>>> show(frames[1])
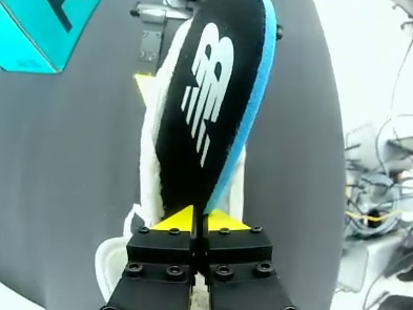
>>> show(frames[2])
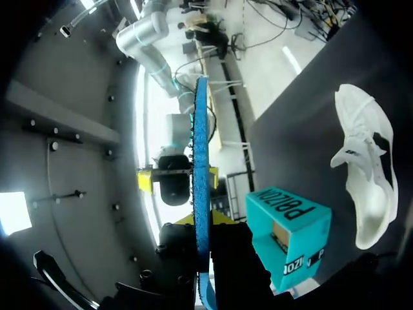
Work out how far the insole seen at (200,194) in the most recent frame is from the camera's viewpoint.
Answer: 7.0cm
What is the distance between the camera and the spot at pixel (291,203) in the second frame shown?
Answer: 37.2cm
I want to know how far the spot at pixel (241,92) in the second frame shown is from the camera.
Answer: 282.9cm
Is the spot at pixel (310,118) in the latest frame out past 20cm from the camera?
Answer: Yes
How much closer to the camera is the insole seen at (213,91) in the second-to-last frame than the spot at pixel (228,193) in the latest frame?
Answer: 251.9cm
